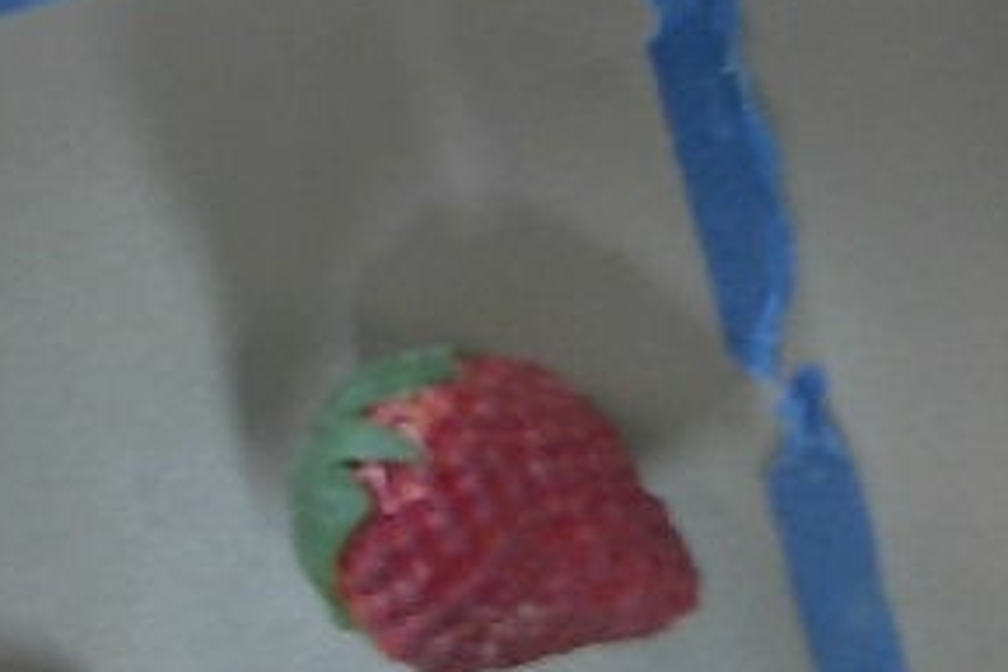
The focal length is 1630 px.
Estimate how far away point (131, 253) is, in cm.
17.3
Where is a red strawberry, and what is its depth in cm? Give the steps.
Pixel: (481, 526)
Opposite edges: (300, 546), (635, 468)
Span in pixels = sqrt((635 - 300)^2 + (546 - 468)^2) = 344 px
True span: about 3.3 cm
Depth = focal length * true span / span in pixels = 1630 * 3.3 / 344 = 15.6 cm
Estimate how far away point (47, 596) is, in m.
0.185
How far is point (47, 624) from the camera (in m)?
0.186
